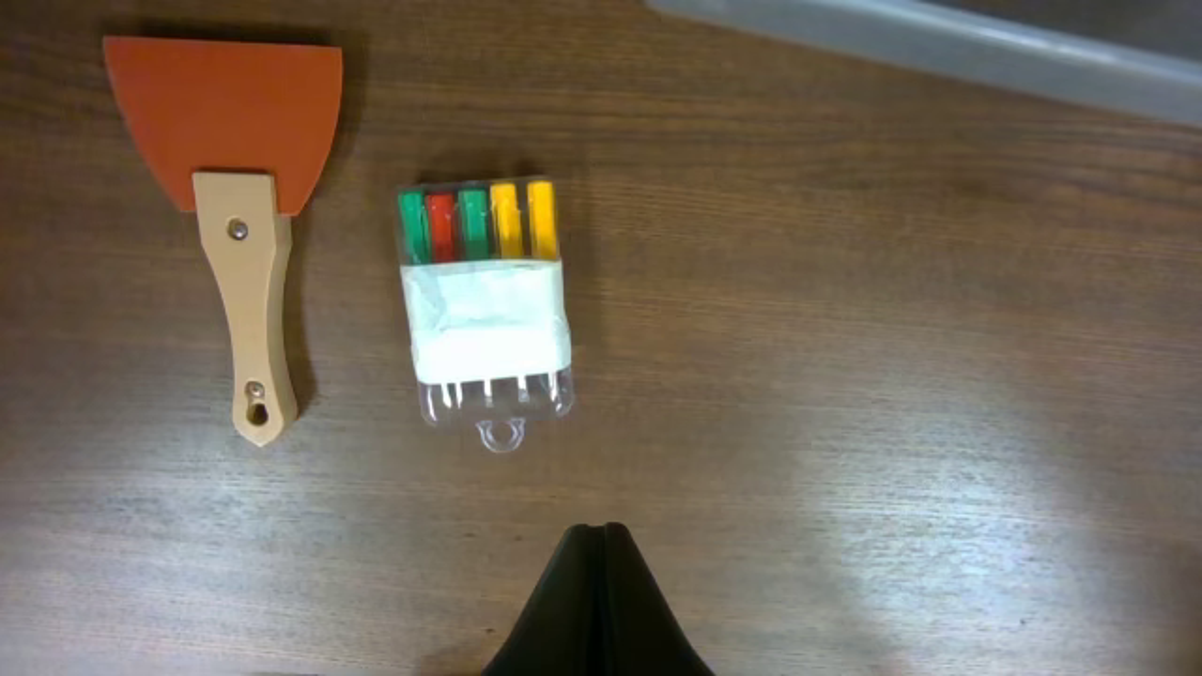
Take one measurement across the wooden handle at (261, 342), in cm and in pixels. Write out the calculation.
Real span ≈ 12.4 cm
Edge pixels: (237, 173), (275, 439)
Apparent span = √((275 − 237)² + (439 − 173)²) = 269 px
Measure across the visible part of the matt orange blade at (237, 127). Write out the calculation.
Real span ≈ 8.7 cm
Edge pixels: (126, 122), (332, 132)
Apparent span = √((332 − 126)² + (132 − 122)²) = 206 px
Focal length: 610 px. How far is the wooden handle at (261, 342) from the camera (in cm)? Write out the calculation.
Distance = focal length × real span ÷ apparent span = 610 × 12.4 ÷ 269 = 28.1 cm
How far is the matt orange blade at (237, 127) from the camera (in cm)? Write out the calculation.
Distance = focal length × real span ÷ apparent span = 610 × 8.7 ÷ 206 = 25.8 cm
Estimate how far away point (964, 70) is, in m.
0.268
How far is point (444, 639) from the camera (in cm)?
34.4
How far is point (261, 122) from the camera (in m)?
0.258
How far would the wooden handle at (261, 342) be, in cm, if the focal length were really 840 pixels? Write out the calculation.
Distance = focal length × real span ÷ apparent span = 840 × 12.4 ÷ 269 = 38.7 cm
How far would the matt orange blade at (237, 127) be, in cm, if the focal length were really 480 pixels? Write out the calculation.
Distance = focal length × real span ÷ apparent span = 480 × 8.7 ÷ 206 = 20.3 cm
